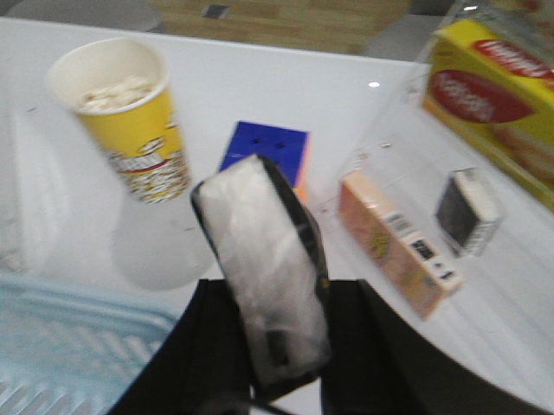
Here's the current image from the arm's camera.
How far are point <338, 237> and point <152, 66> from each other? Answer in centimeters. About 28.4 centimeters, straight-line.
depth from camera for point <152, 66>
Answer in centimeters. Roughly 44.9 centimeters.
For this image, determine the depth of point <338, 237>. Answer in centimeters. Point <338, 237> sits about 51.2 centimeters away.
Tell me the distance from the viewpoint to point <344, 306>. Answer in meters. I'd estimate 0.101 meters.
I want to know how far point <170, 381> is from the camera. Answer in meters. The depth is 0.078 meters.
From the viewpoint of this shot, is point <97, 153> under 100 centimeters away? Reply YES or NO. YES.
